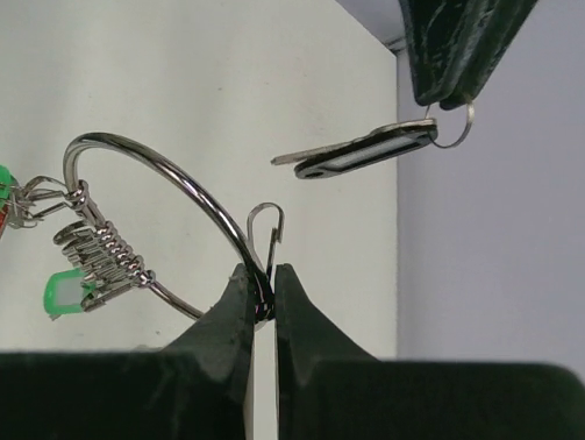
how far apart the dark-looking key near x=363, y=151 and the surface at x=134, y=20
[centimeters] 44.1 centimetres
How far back from the lens is the surface at x=541, y=213? [centimeters] 70.7 centimetres
How distant is the surface at x=434, y=66 from the surface at x=541, y=213? [centimeters] 67.6 centimetres
For this image, determine the depth of the dark-looking key near x=363, y=151. [centimeters] 14.8 centimetres
If you measured from the camera, would the surface at x=134, y=20 or the surface at x=525, y=218 be closer? the surface at x=134, y=20
Can you tell if the surface at x=434, y=66 is closer to the camera than the surface at x=235, y=200? yep
